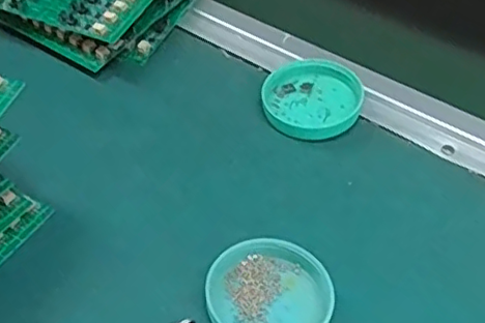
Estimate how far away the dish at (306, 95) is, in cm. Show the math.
Opposite edges: (261, 100), (364, 100)
True span ≈ 7.2 cm
Span in pixels = 364 − 261 = 103 px
Focal length ≈ 630 px
Depth = focal length × true span ÷ span in pixels = 630 × 7.2 ÷ 103 = 44.0 cm
